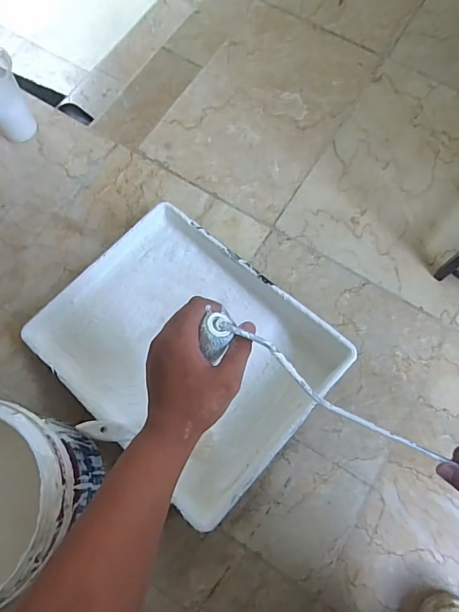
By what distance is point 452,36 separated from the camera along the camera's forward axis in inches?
29.68

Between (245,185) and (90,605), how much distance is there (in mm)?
578

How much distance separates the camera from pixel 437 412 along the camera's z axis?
0.58 m

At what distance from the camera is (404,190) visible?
2.220 ft

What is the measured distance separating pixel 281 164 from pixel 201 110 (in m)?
0.17

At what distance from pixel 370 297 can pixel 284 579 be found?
0.39 meters

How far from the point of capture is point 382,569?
0.52m

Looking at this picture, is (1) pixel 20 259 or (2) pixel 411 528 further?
(1) pixel 20 259

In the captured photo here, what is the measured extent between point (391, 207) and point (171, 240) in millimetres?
352

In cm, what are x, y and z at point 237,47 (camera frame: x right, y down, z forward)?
(1.4, -46.2, 75.9)

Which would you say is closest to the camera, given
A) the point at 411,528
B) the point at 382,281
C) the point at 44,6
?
the point at 411,528

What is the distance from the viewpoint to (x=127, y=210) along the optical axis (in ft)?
2.21

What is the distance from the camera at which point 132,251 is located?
0.62m

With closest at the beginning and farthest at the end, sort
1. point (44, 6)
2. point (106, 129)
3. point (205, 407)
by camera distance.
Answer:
point (205, 407) < point (106, 129) < point (44, 6)

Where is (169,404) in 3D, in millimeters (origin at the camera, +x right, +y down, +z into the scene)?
(-51, 84, 361)

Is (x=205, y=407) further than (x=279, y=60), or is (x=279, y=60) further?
(x=279, y=60)

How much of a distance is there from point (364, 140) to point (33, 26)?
161.6cm

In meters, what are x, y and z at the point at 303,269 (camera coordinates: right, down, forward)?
(0.112, -0.055, 0.644)

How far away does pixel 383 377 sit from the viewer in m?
0.59

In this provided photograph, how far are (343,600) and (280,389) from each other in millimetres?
260

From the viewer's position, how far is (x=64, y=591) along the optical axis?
0.27 m

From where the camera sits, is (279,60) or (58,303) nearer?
(58,303)

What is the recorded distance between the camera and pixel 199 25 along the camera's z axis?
105.6 centimetres
